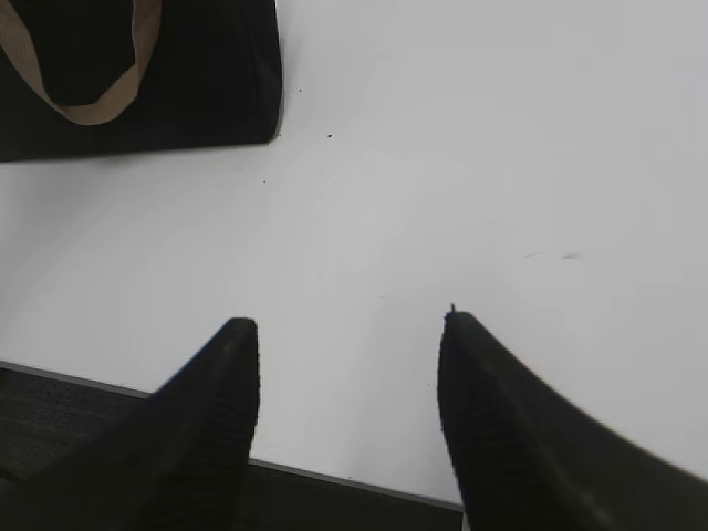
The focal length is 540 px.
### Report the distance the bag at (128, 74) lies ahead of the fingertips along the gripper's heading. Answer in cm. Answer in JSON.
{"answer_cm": 33.6}

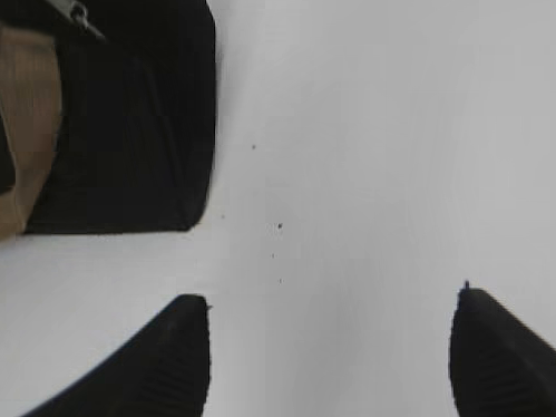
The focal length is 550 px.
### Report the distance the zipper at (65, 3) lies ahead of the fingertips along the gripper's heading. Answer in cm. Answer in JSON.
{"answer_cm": 17.0}

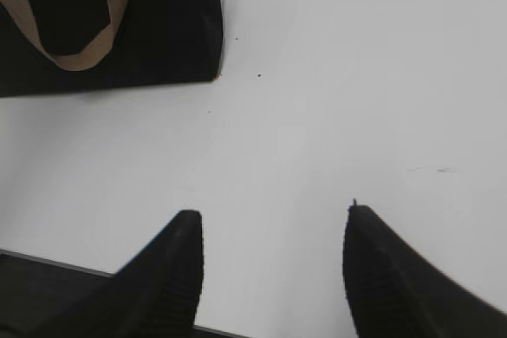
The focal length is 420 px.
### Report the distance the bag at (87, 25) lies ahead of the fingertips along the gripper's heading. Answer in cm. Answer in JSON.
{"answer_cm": 34.1}

